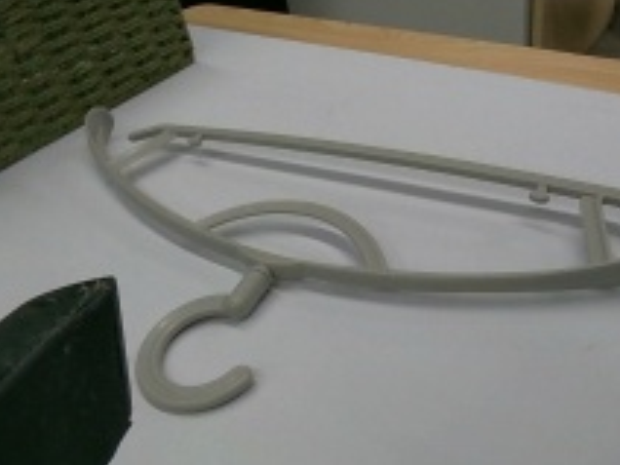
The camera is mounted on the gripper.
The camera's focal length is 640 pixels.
**Question:** please estimate depth for pixel (454, 71)
Use mm. A rough figure will do. Number only.
**Answer:** 477

**Question:** Distance, pixel (478, 290) to pixel (399, 42)? Use mm. A rough figure will do. Number only.
**Answer:** 350

**Question:** When you look at this picture and think about how far things are from the camera, which would you say is nearer, pixel (83, 302) or pixel (410, 147)?
**Answer:** pixel (83, 302)

